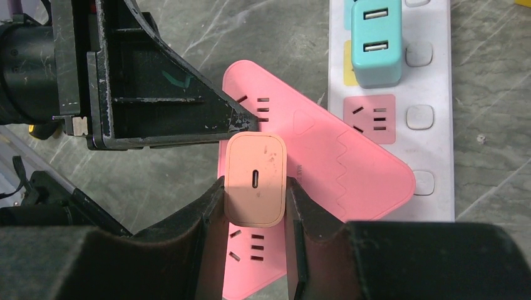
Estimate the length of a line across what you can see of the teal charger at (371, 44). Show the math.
Real size ≈ 2.5 cm
Opposite edges: (352, 44), (401, 44)
Size in the image = 401 - 352 = 49 px
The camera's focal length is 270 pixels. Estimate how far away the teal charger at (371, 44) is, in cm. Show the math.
Depth = focal length · real size / size in the image = 270 · 2.5 / 49 = 13.8 cm
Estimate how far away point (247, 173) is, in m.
0.126
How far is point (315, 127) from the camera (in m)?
0.156
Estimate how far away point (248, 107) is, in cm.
17.0
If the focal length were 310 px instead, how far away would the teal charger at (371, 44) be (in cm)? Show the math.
Depth = focal length · real size / size in the image = 310 · 2.5 / 49 = 15.8 cm
